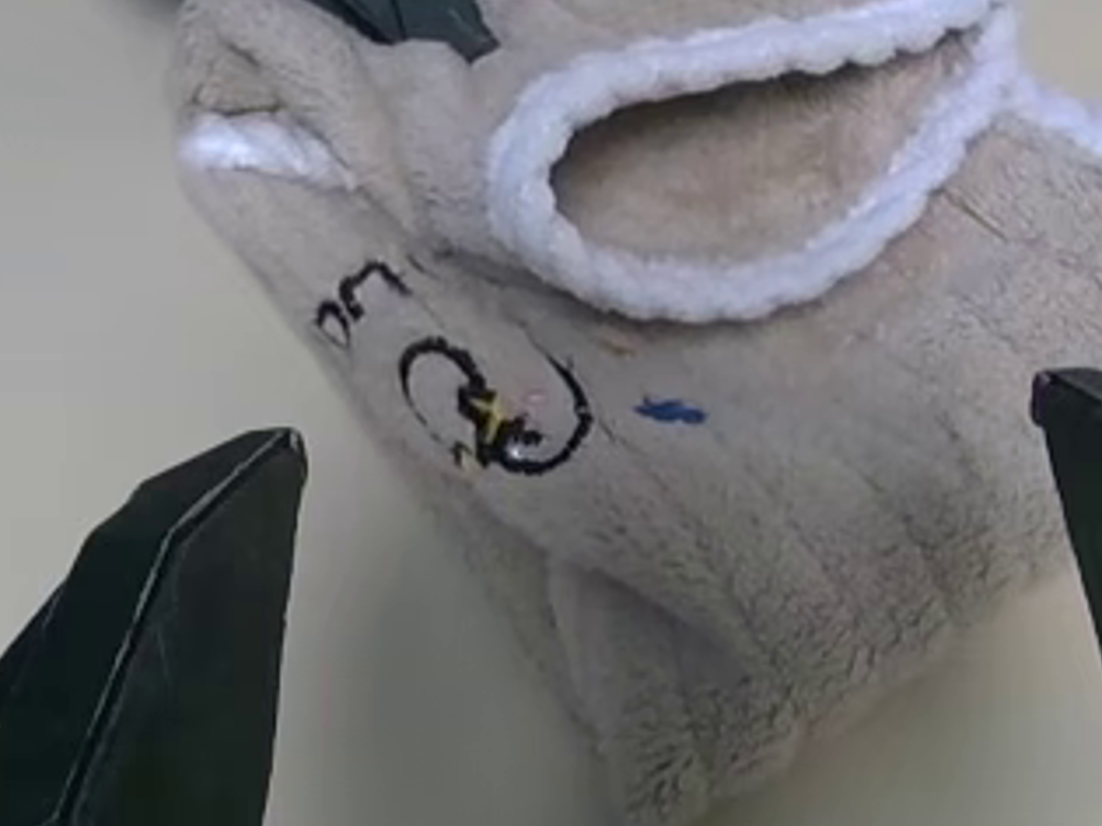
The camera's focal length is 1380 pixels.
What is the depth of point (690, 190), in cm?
22.2
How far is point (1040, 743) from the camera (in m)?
0.185
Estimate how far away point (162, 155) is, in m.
0.255
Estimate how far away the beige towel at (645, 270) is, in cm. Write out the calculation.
Physical span ≈ 12.1 cm
Opposite edges: (393, 446), (1013, 14)
Apparent span = sqrt((1013 - 393)^2 + (446 - 14)^2) = 756 px
Depth = focal length * physical span / apparent span = 1380 * 12.1 / 756 = 22.1 cm
